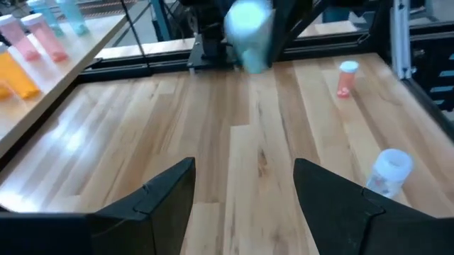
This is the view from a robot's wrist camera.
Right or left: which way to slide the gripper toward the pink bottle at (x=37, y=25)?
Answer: left
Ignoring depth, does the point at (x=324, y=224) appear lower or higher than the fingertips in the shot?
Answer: lower
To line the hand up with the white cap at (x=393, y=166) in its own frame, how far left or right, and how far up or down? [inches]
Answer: 6.6 right / 2.6 down
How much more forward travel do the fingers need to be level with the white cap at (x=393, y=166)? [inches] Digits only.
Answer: 4.9
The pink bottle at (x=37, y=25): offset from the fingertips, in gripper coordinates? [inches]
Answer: 11.1 left / 3.3 up / 10.0 forward
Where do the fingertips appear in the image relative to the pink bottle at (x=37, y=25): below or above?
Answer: below
